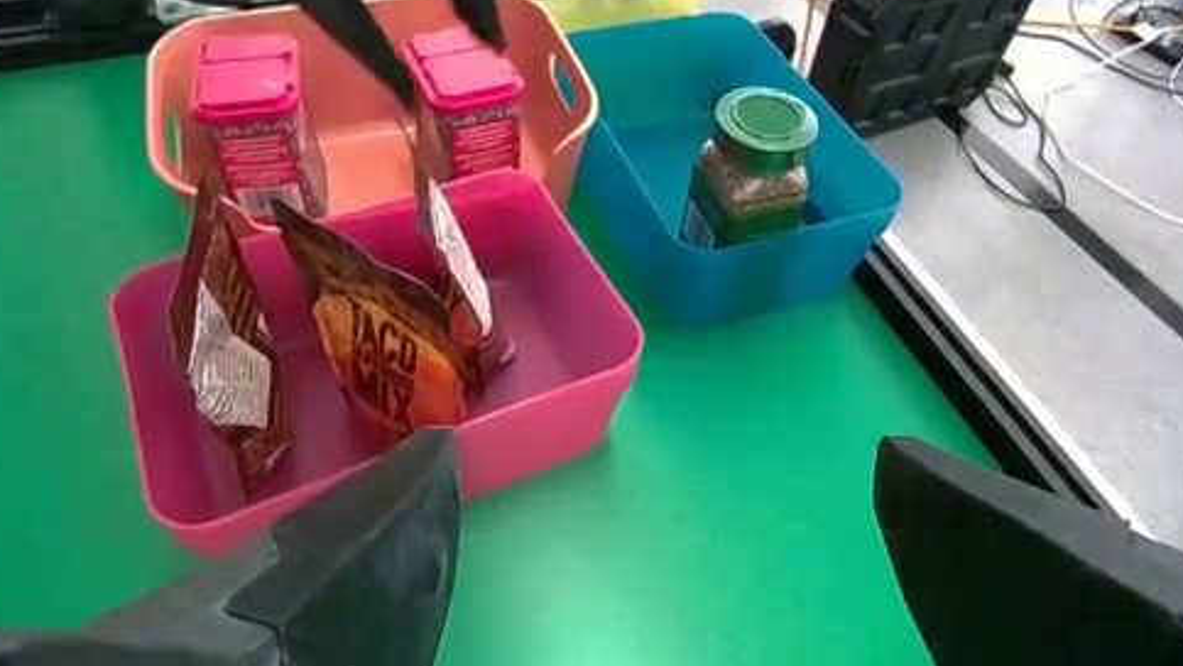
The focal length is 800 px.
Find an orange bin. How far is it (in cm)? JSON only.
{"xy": [363, 130], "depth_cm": 48.3}
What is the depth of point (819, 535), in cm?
34.2
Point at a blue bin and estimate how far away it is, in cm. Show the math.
Pixel: (664, 64)
Edges: (581, 32), (827, 295)
Size in the image = sqrt((827 - 581)^2 + (295 - 32)^2) = 360 px
Actual size: about 21.0 cm
Distance from the camera = focal length * actual size / size in the image = 800 * 21.0 / 360 = 46.7 cm
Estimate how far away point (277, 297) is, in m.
0.358
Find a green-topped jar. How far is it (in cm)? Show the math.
Pixel: (750, 172)
Edges: (738, 241), (771, 88)
Size in the image = sqrt((771 - 738)^2 + (241 - 88)^2) = 157 px
Actual size: about 7.0 cm
Distance from the camera = focal length * actual size / size in the image = 800 * 7.0 / 157 = 35.7 cm
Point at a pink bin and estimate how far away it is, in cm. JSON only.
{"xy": [537, 419], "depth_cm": 30.8}
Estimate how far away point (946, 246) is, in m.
1.737
